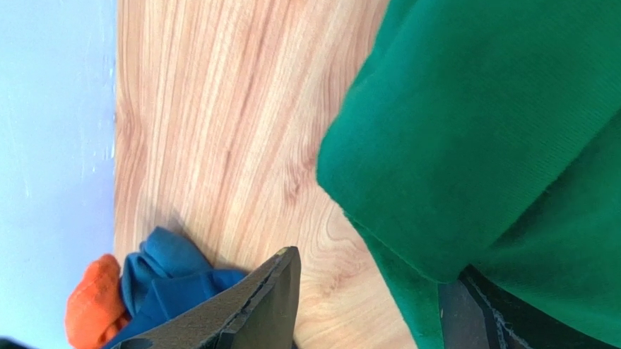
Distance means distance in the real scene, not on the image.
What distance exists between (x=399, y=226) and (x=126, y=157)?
224mm

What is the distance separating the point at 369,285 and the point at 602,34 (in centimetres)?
12.3

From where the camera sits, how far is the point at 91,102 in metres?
0.272

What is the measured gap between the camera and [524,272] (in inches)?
4.57

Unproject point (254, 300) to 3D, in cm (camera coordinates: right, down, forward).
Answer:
(-1.2, 2.7, 10.0)

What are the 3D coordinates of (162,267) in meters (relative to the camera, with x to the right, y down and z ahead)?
(-0.081, 0.052, 0.264)

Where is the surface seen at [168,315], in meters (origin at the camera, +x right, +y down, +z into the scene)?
(-0.073, 0.073, 0.245)

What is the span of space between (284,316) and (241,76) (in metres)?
0.104

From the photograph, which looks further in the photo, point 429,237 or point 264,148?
point 264,148

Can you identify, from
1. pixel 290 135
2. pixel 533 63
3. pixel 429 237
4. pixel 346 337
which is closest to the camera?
pixel 533 63

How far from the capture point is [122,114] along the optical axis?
28.1cm

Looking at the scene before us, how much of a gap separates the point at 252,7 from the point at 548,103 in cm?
11.2

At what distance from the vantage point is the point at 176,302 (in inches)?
9.70

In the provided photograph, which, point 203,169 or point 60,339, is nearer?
point 203,169

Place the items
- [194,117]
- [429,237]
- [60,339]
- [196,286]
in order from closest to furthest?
[429,237] → [194,117] → [196,286] → [60,339]

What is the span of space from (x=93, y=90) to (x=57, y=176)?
6.4cm

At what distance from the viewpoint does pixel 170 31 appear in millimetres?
213

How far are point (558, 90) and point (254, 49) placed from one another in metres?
0.115

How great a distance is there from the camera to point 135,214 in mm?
324

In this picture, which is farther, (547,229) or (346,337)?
(346,337)

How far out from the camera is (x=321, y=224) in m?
0.187

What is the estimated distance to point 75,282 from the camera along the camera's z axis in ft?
1.265

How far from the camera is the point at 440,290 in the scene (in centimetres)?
13.8
